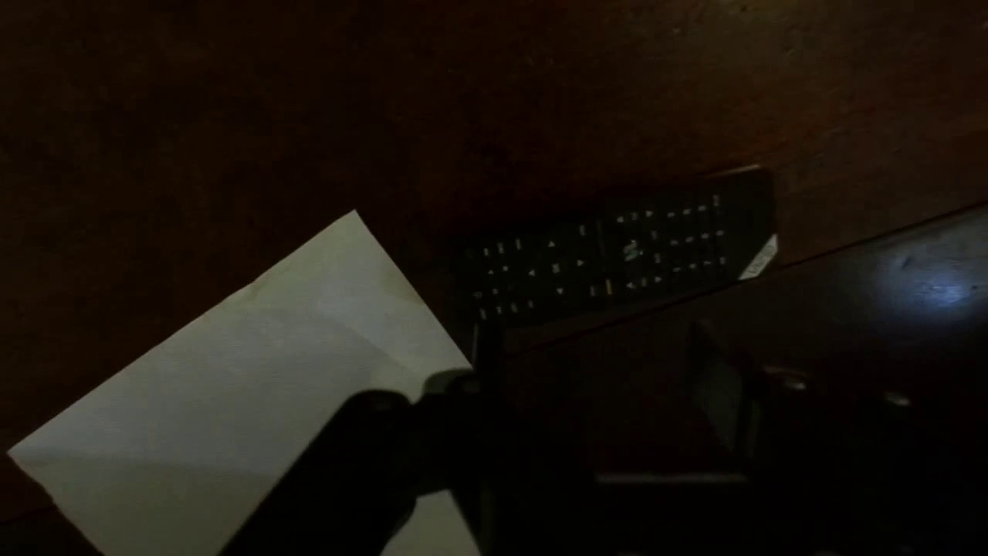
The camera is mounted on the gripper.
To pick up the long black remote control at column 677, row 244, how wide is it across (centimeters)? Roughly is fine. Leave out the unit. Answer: 5
